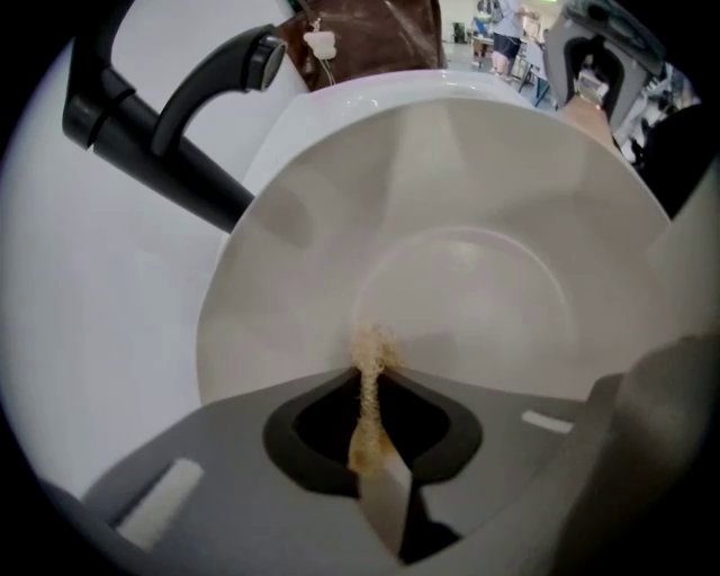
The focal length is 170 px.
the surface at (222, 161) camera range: 16.1 centimetres
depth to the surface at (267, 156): 18.7 centimetres
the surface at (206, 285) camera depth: 15.4 centimetres
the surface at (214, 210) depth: 9.6 centimetres
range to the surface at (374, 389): 9.4 centimetres
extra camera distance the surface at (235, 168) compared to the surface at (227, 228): 6.6 centimetres
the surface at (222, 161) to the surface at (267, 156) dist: 6.4 centimetres
